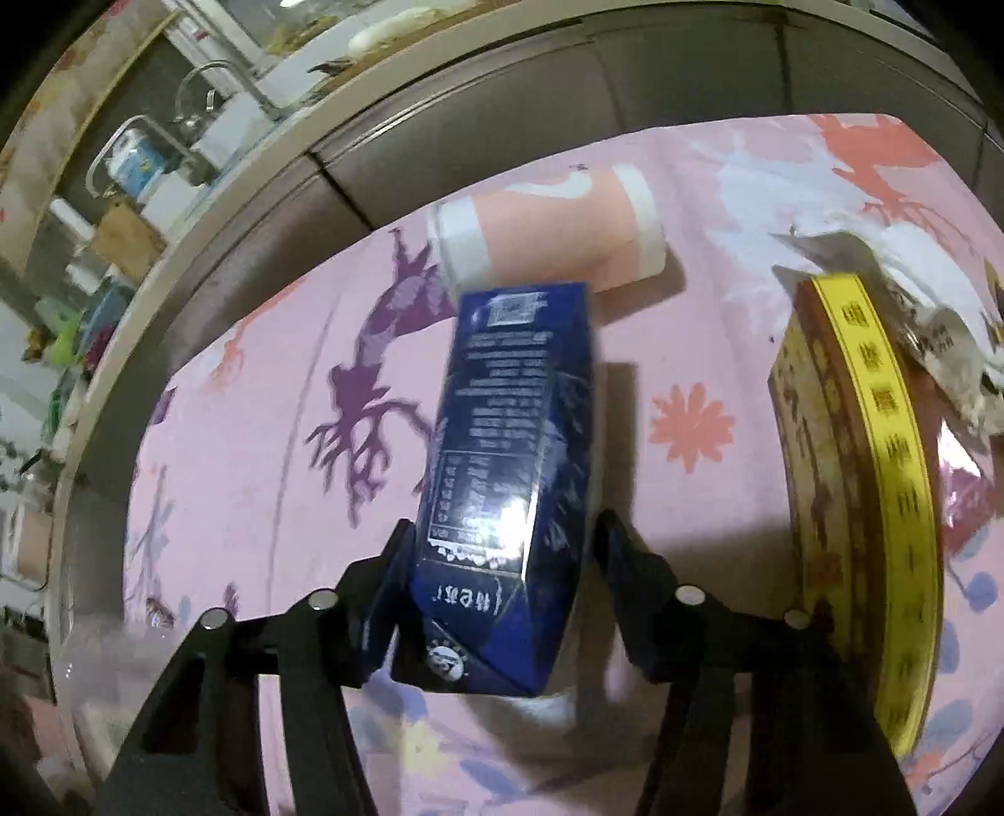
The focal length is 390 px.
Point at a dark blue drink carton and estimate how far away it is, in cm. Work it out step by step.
Pixel: (514, 427)
Edges: (424, 477), (587, 494)
Size in pixels = sqrt((587 - 424)^2 + (494 - 477)^2) = 164 px
True size: about 4.3 cm
Depth = focal length * true size / size in pixels = 390 * 4.3 / 164 = 10.2 cm
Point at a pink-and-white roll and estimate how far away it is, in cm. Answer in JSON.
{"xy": [552, 225], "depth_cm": 11.4}
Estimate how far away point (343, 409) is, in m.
0.203
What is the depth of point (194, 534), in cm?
24.3
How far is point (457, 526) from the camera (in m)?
0.093
